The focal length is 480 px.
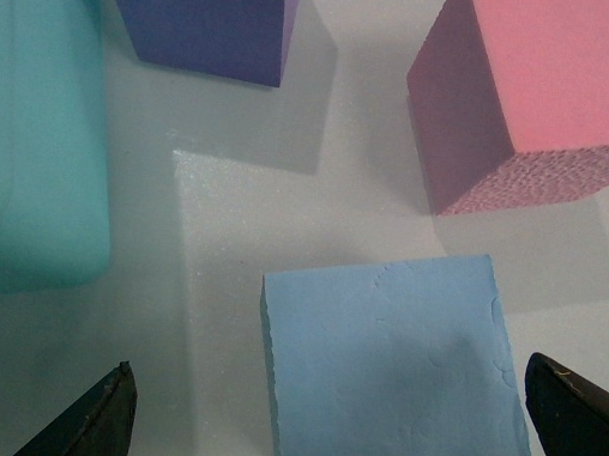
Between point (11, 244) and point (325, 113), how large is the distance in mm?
137

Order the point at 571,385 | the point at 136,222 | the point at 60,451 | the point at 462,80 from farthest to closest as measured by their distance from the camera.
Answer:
1. the point at 136,222
2. the point at 462,80
3. the point at 571,385
4. the point at 60,451

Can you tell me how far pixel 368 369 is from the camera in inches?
4.43

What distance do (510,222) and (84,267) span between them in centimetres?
16.1

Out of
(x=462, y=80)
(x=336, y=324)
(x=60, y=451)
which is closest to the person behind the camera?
(x=60, y=451)

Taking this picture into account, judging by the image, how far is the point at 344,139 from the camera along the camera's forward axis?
0.20 meters

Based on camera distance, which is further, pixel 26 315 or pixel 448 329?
pixel 26 315

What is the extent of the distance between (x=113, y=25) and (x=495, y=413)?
8.07 inches

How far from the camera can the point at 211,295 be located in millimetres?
177

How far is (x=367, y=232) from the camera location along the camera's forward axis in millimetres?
190

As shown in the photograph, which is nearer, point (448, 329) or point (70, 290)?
point (448, 329)

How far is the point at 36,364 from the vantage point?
0.16m

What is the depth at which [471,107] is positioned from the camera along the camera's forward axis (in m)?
0.15

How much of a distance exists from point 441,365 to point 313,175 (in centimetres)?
10.1

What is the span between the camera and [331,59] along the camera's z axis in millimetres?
211

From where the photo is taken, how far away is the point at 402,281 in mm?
120

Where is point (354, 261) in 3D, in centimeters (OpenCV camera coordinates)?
(1.9, 1.3, 18.6)

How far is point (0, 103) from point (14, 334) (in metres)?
0.12

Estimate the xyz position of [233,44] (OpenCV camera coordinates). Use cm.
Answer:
(-2.6, -6.7, 17.8)

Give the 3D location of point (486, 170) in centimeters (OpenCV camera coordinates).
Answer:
(5.5, -1.7, 14.9)

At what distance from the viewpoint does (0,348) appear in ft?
0.54

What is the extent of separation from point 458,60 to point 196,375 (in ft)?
0.46

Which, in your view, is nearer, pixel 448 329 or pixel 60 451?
pixel 60 451
